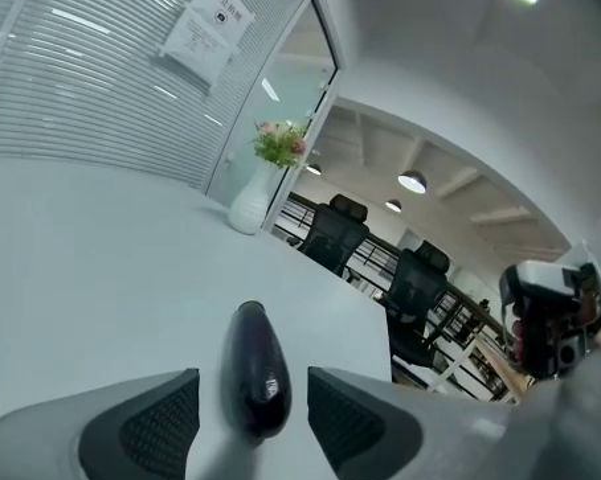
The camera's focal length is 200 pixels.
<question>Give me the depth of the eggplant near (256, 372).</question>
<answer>10.2 centimetres from the camera.</answer>
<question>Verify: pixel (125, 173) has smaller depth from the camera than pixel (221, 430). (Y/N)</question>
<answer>N.</answer>
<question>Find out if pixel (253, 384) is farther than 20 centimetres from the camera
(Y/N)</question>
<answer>N.</answer>
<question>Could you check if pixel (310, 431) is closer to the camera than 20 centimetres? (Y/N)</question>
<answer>Y.</answer>
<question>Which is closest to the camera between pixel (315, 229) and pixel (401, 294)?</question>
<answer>Pixel (401, 294), it seems.</answer>
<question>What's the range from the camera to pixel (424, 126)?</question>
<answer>The depth is 178.6 centimetres.</answer>
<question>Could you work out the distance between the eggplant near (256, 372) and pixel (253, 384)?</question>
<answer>They're about 0.8 centimetres apart.</answer>
